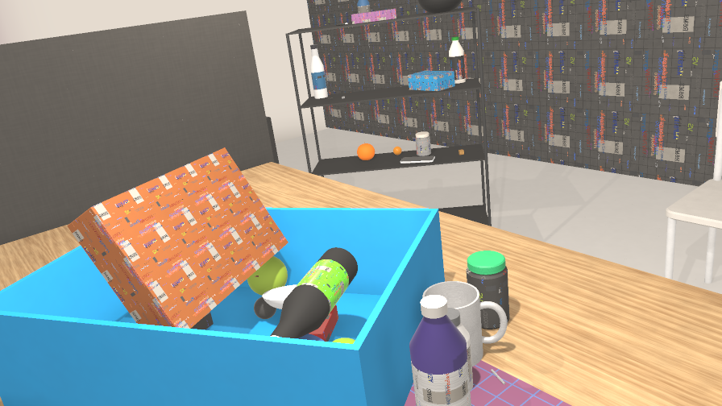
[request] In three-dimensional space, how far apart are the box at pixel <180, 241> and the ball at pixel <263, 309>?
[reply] 237 millimeters
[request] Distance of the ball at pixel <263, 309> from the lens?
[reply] 994 millimeters
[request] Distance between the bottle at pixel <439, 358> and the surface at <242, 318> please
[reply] 493 millimeters
